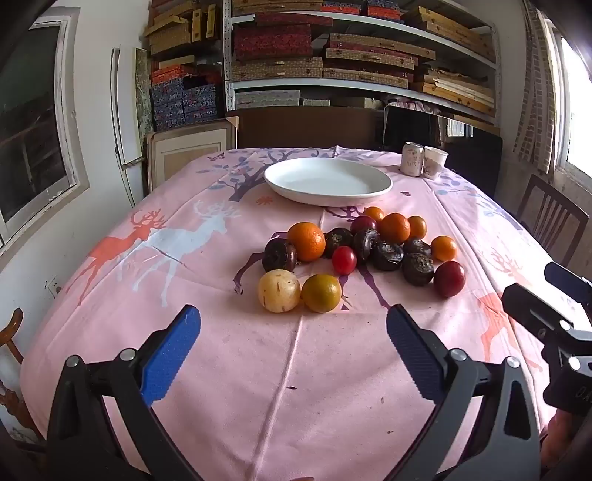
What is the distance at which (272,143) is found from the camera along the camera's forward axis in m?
1.26

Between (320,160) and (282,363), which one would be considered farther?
(320,160)

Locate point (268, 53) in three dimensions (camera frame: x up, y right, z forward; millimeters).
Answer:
(1029, -130, 906)

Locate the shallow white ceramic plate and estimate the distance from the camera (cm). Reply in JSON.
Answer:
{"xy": [327, 181], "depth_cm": 47.7}

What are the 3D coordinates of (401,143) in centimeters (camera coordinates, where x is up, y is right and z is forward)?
(58.0, 62.7, 111.4)

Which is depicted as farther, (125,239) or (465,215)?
(465,215)

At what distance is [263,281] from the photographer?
0.681 feet

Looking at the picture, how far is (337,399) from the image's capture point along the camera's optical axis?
0.14 metres

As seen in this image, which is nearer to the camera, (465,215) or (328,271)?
(328,271)

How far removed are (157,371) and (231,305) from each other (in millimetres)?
155

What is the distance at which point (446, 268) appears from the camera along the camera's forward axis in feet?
0.68

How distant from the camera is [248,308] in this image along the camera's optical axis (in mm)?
215

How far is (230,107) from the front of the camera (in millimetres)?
1184

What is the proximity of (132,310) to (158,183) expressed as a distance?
138.9 cm

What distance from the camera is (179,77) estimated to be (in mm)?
1094

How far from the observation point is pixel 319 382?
5.89 inches

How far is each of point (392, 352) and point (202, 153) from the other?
1399 mm

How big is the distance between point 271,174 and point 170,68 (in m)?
1.45
